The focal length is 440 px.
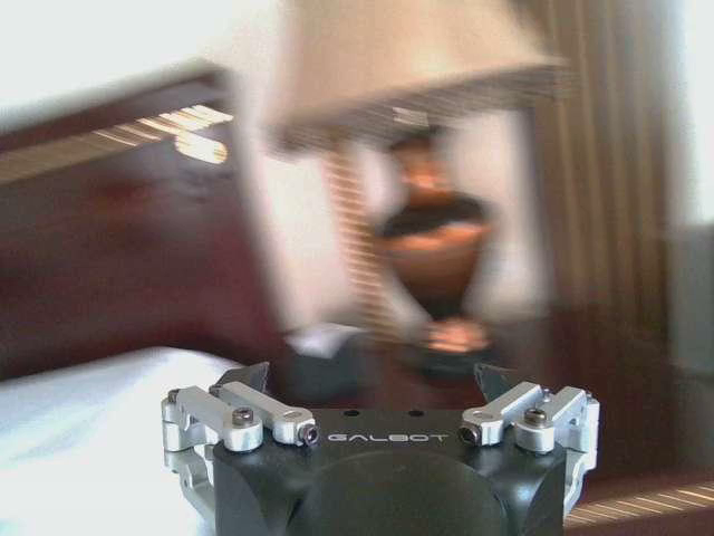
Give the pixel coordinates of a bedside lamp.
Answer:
[430,246]

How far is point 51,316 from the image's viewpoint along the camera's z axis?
91.9 cm

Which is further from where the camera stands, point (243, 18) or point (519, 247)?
point (519, 247)

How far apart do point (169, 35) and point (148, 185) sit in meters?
0.296

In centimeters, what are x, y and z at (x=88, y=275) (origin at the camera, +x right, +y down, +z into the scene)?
(-54.0, 0.9, 89.1)

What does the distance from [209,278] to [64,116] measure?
1.332 feet

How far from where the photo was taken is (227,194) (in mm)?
873

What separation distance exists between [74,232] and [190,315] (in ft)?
0.912

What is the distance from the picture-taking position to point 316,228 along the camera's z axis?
0.952 metres

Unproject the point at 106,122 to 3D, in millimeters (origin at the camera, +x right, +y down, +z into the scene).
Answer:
(-460, -279, 814)

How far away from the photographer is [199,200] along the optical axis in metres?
0.865

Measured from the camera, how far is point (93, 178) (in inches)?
33.02

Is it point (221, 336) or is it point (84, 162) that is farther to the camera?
point (221, 336)

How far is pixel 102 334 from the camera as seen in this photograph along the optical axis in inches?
36.77

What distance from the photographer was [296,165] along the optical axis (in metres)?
0.916

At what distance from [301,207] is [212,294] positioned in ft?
0.867

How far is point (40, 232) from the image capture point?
86.3 centimetres
